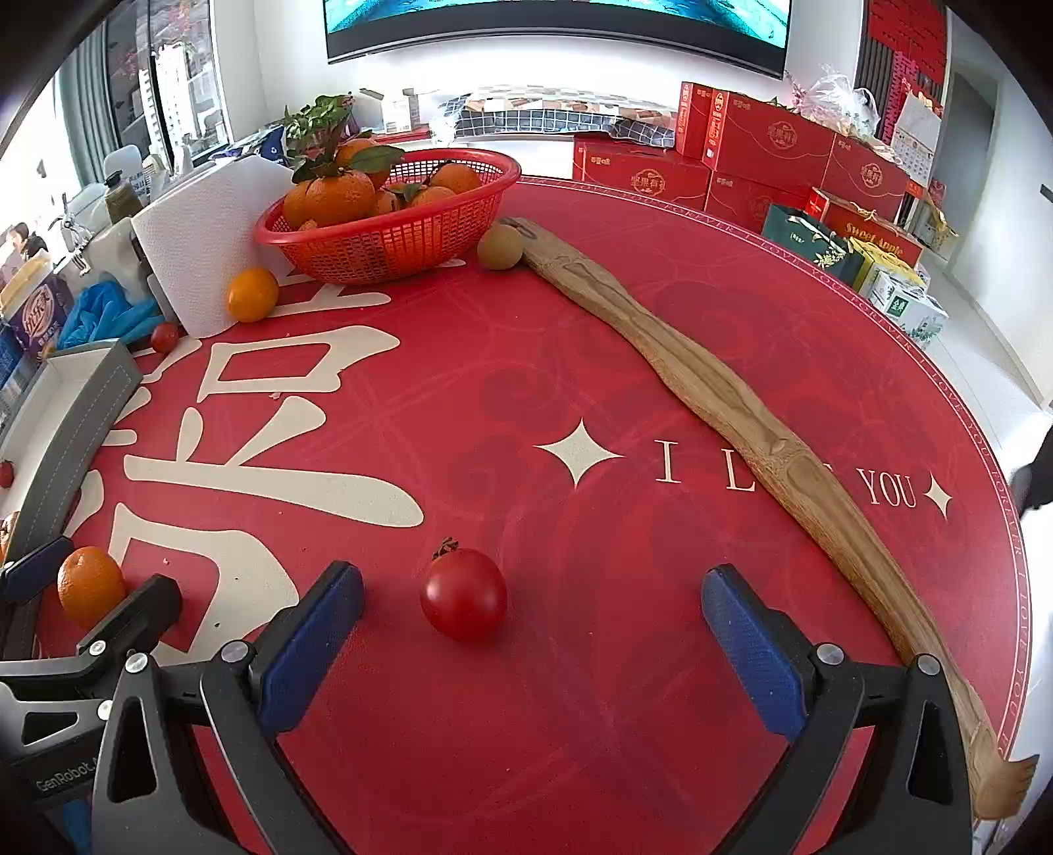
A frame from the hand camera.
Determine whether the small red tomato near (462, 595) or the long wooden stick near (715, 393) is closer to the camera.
The small red tomato
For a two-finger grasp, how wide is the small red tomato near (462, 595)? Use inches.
Roughly 0.8in
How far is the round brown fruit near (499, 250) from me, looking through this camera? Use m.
Roughly 0.198m
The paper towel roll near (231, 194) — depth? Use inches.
Roughly 6.0in
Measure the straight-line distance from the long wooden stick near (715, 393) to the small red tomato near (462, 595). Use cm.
Roughly 11.8cm
